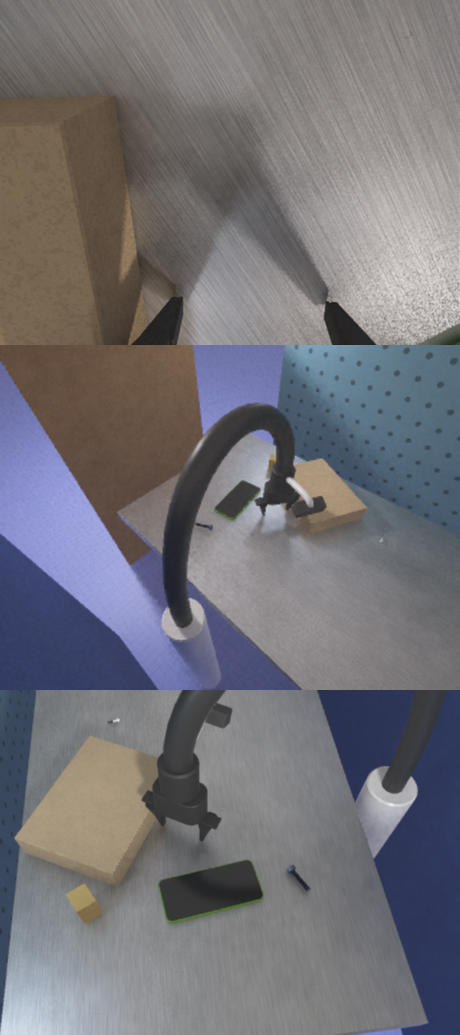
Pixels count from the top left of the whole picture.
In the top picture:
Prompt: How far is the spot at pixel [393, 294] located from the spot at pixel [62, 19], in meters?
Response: 0.180 m

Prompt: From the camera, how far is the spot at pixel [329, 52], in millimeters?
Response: 131 mm

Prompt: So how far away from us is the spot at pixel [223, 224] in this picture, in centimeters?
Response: 15.7 cm

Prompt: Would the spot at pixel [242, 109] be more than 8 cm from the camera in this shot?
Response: Yes

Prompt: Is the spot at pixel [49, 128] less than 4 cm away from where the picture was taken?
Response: No

